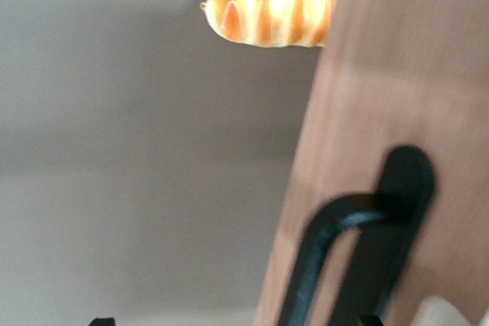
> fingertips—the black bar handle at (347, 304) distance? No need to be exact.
From the fingertips, the distance to the black bar handle at (347, 304) comes to 5 cm.
